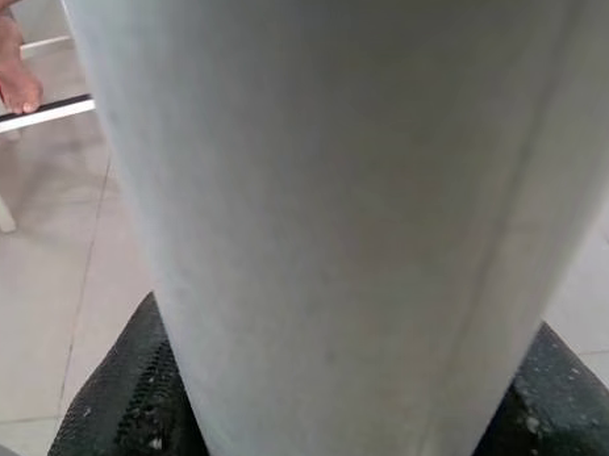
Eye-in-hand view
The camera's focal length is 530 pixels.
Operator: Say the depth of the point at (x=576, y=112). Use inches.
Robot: 1.7 inches, roughly.
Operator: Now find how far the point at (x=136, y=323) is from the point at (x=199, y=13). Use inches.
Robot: Around 1.8 inches.
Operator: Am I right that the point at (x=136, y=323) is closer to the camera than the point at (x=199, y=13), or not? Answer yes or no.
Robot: No
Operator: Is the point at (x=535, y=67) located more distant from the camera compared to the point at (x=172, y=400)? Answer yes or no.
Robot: No
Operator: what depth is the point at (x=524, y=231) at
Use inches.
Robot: 1.9 inches from the camera.
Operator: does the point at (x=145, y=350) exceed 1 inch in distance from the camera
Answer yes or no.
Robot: Yes
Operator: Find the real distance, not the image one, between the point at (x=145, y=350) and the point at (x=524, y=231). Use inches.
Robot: The distance is about 1.8 inches.
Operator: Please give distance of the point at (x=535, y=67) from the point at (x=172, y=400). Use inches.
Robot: It's about 2.0 inches.
